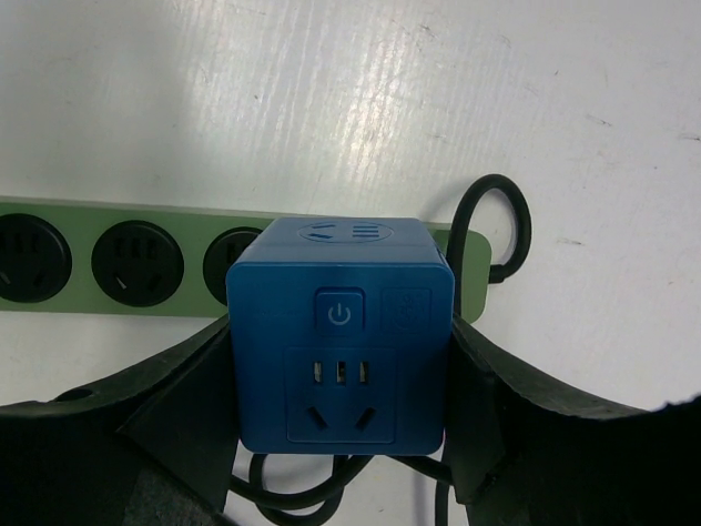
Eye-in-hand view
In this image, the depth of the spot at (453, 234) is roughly 18.9cm.
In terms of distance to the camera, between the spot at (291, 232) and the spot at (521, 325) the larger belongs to the spot at (521, 325).
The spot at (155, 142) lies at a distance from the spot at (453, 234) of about 14.2cm.
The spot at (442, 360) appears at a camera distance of 11.5cm.
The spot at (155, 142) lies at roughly 20.3cm from the camera.
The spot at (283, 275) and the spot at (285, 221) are 5.3cm apart.
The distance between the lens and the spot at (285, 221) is 15.9cm.
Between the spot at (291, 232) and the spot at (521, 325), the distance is 15.7cm.
